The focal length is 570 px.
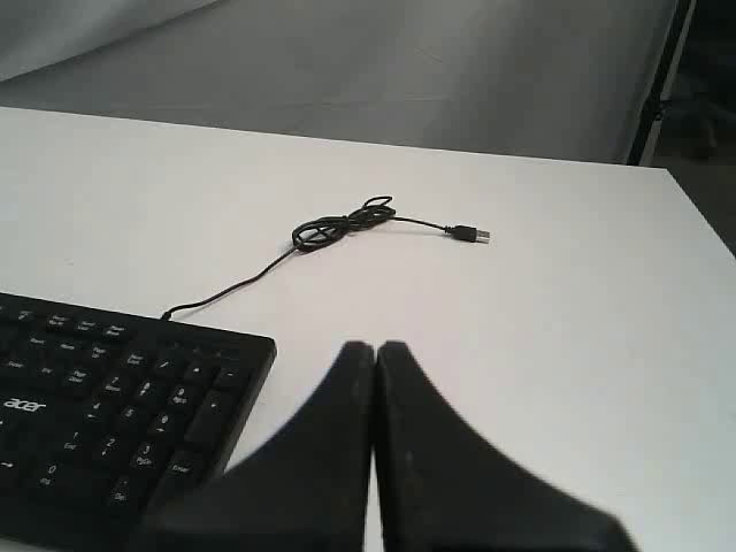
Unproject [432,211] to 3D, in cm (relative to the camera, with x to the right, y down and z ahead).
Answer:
(6.1, -3.8, 52.7)

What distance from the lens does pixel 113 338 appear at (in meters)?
0.340

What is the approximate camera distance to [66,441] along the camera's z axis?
0.275m

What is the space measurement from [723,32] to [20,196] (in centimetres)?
246.7

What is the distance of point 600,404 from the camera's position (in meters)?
0.338

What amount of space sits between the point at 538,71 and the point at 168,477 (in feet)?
2.733

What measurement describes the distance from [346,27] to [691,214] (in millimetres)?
608

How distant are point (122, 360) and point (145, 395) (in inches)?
1.36

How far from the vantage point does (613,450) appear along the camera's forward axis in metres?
0.311

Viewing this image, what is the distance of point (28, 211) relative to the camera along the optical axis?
0.485 m

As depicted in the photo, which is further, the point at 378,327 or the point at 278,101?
the point at 278,101

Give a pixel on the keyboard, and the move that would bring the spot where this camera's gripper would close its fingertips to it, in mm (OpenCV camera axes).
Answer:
(104, 391), offset (-141, 41, 183)

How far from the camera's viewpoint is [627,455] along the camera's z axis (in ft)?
1.009

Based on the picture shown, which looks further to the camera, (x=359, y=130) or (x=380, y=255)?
(x=359, y=130)

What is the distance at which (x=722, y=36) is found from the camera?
2168 millimetres

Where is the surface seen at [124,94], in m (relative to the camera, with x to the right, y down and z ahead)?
(-0.440, -0.284, 1.038)

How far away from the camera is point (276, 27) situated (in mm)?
950

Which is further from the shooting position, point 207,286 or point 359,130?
point 359,130
